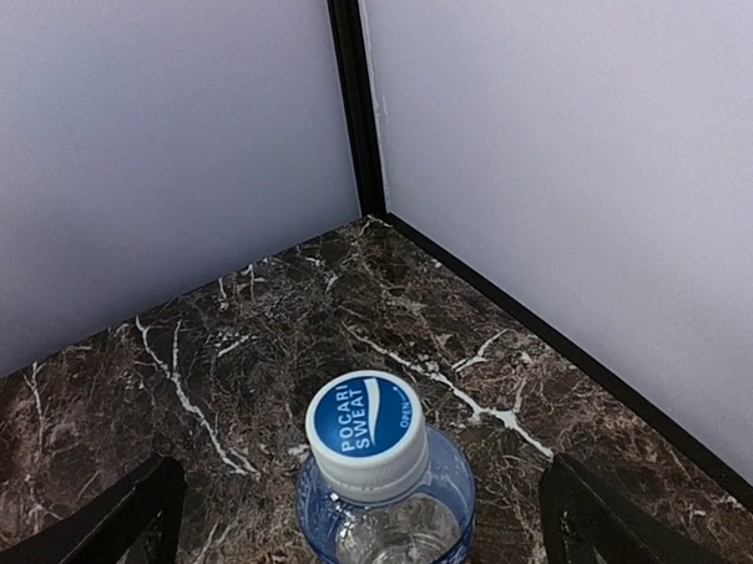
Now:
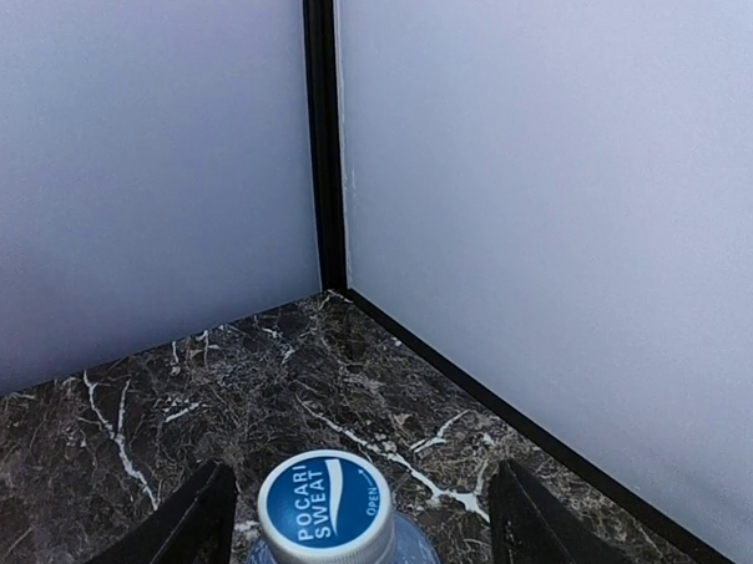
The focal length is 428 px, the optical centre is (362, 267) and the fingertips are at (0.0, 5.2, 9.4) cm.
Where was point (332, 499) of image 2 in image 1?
[370, 413]
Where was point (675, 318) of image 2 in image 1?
[707, 241]
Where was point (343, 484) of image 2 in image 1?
[380, 400]
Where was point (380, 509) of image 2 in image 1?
[412, 422]
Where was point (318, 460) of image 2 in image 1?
[358, 379]
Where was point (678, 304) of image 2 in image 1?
[711, 228]
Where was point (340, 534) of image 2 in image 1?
[378, 444]
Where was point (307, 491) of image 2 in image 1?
[348, 407]
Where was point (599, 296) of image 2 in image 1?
[633, 218]
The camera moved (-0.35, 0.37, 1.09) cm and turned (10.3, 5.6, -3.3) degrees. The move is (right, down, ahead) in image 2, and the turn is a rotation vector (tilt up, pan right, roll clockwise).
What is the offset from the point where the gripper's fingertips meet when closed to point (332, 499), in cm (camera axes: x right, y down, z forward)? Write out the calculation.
In image 1: (370, 413)
Lens distortion: too large to triangulate
Depth by eye: about 8.2 cm
Right of the camera: about -0.6 cm
Down from the camera: about 5.0 cm
From the fingertips = (right, down, depth) - fingertips = (-0.6, 5.0, 8.2) - (0.0, 5.2, 9.4) = (-0.6, -0.2, -1.2) cm
Between the fingers? yes
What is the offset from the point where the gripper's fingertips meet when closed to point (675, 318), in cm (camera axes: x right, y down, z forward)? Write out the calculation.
In image 1: (707, 241)
Lens distortion: too large to triangulate
Depth by eye: about 23.4 cm
Right of the camera: about 21.1 cm
Down from the camera: about 3.4 cm
From the fingertips = (right, down, depth) - fingertips = (21.1, 3.4, 23.4) - (0.0, 5.2, 9.4) = (21.1, -1.8, 14.0) cm
Between the fingers? no
